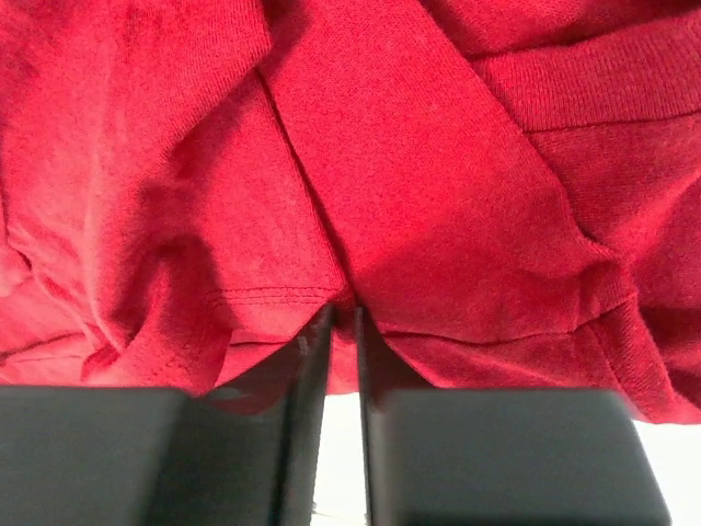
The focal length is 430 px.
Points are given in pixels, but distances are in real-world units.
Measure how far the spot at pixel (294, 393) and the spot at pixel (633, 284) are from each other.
8.2 centimeters.
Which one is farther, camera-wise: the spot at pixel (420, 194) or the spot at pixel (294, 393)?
The spot at pixel (420, 194).
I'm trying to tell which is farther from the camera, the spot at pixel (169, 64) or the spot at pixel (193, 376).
The spot at pixel (193, 376).
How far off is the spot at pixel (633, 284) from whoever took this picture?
10.1 centimeters.
